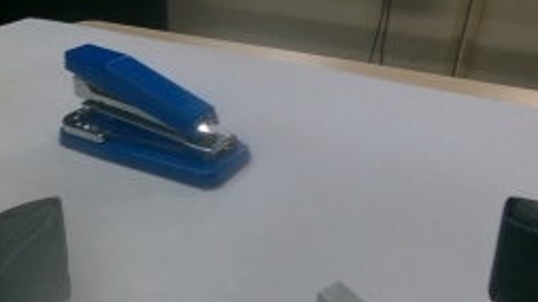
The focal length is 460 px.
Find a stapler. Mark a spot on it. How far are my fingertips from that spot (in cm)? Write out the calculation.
Where the fingertips would meet: at (271, 219), depth: about 11.2 cm
Stapler: at (143, 126), depth: about 29.4 cm
Ahead = object depth - fingertip depth = 29.4 - 11.2 = 18.2 cm
Right of the fingertips: about -6.7 cm
Down from the fingertips: about -4.6 cm
Distance = sqrt(ahead^2 + right^2 + down^2) = sqrt(18.2^2 + (-6.7)^2 + (-4.6)^2) = 19.9 cm
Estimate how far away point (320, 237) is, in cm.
23.3
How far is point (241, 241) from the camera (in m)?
0.23
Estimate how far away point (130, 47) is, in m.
0.52
